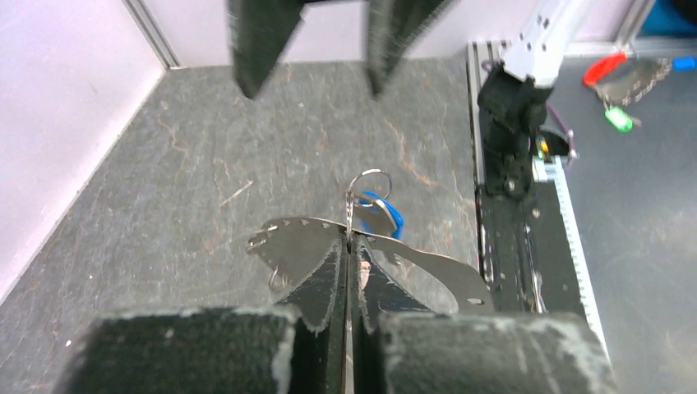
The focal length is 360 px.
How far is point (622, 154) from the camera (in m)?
0.546
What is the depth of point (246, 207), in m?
0.582
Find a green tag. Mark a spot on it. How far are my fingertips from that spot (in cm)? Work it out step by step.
Where the fingertips would meet: pixel (349, 242), depth ~ 14.9 cm
Green tag: pixel (620, 119), depth ~ 58.0 cm
Ahead = object depth - fingertip depth = 58.0 - 14.9 = 43.1 cm
Right of the fingertips ~ 44.2 cm
Down from the fingertips ~ -14.8 cm
Total distance = sqrt(ahead**2 + right**2 + down**2) = sqrt(43.1**2 + 44.2**2 + (-14.8)**2) = 63.5 cm
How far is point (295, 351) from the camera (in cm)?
3.6
